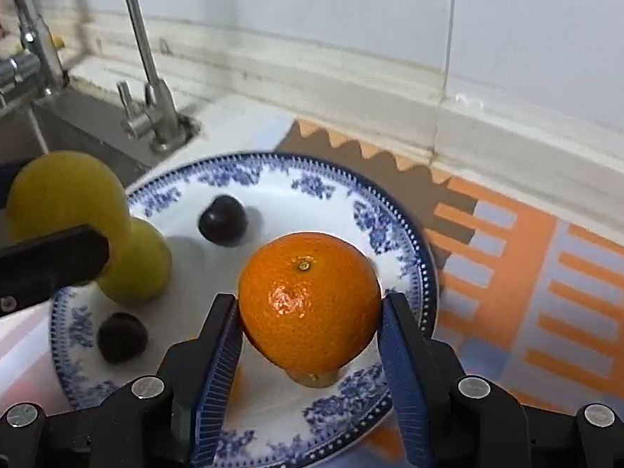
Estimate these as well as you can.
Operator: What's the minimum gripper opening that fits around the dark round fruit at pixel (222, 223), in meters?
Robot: Best guess: 0.028 meters.
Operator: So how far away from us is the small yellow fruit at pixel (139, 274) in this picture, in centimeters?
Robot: Roughly 21.8 centimeters from the viewpoint.
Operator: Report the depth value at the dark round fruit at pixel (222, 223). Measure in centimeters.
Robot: Roughly 25.5 centimeters from the viewpoint.
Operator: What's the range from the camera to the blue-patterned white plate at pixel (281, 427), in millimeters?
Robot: That's 173 millimeters.
